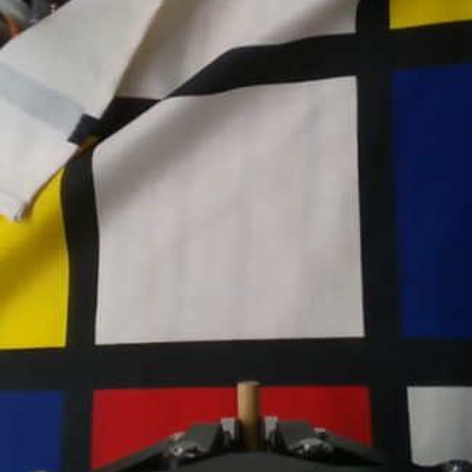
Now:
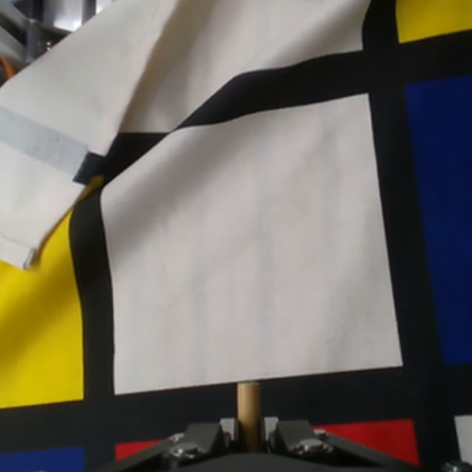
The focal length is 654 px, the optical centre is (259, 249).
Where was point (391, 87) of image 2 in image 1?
[379, 72]
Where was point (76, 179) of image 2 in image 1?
[70, 139]
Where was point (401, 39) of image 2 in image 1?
[392, 26]
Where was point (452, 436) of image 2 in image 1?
[404, 406]
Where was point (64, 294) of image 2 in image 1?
[53, 246]
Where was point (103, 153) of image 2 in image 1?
[98, 115]
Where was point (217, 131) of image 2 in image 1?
[207, 102]
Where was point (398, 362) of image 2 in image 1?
[360, 333]
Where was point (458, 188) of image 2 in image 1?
[432, 173]
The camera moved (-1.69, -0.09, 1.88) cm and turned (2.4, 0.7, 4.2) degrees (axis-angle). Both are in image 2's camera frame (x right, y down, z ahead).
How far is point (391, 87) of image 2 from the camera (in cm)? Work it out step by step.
Match in image 1: (379, 72)
Lens distortion: small
Without the rotation = (379, 72) rotated by (-2.4, -0.7, -4.2) degrees = (357, 94)
Parallax in x = 357 - 391 = -34 px
Pixels from centre = 357 - 259 = 98 px
Depth = (focal length · move right - pixels from centre · move ahead) / parallax = (654 · (-1.69) - 98 · 1.88) / (-34) = (-1105.26 - 184.24) / (-34) = -1289.5 / (-34) = 37.9 cm
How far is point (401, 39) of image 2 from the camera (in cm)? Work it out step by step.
Match in image 1: (392, 26)
Lens distortion: small
Without the rotation = (392, 26) rotated by (-2.4, -0.7, -4.2) degrees = (367, 48)
Parallax in x = 367 - 401 = -34 px
Pixels from centre = 367 - 259 = 108 px
Depth = (focal length · move right - pixels from centre · move ahead) / parallax = (654 · (-1.69) - 108 · 1.88) / (-34) = (-1105.26 - 203.04) / (-34) = -1308.3 / (-34) = 38.5 cm
